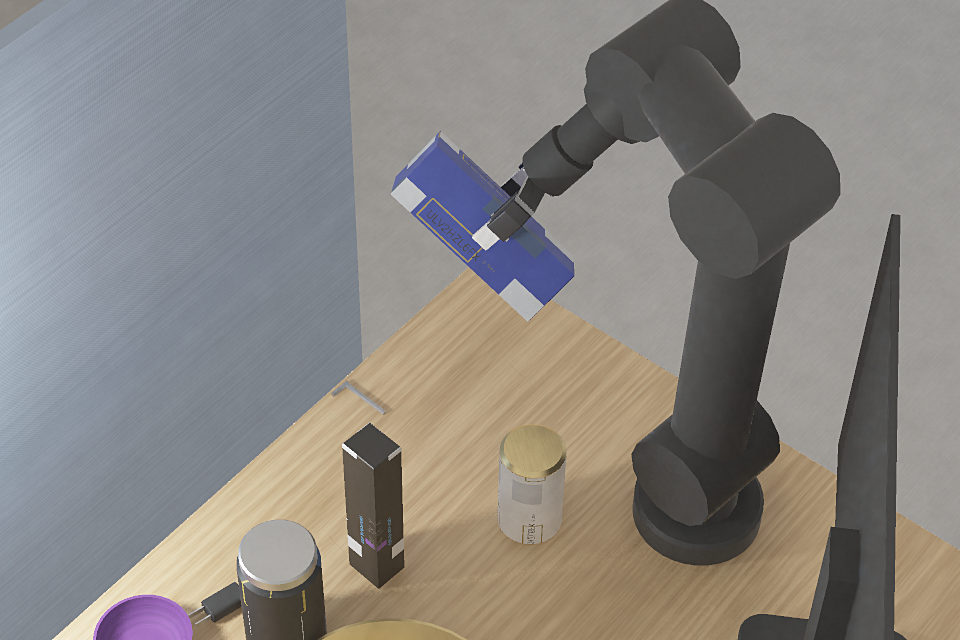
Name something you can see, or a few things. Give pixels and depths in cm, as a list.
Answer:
- box (465, 210): 211.0 cm

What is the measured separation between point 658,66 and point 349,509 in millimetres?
520

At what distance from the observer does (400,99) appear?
3.526m

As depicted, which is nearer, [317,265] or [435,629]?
[435,629]

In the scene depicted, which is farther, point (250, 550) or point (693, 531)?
point (693, 531)

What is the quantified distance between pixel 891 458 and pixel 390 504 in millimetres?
534

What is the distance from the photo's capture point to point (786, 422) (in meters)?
3.090

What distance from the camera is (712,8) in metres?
1.988

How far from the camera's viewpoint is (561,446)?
2.076m

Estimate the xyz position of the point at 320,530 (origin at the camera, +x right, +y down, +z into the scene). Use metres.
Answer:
(-0.163, 0.215, 2.155)

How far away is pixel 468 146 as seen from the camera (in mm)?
3455

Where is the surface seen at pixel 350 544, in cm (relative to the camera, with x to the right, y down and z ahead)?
(-12.9, 22.3, 209.7)

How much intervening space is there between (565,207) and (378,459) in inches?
57.35

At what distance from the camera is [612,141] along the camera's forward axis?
2.046 meters

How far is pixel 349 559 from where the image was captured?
83.47 inches

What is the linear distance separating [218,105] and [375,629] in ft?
1.886

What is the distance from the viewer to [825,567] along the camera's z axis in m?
1.829

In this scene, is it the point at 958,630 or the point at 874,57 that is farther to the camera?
the point at 874,57
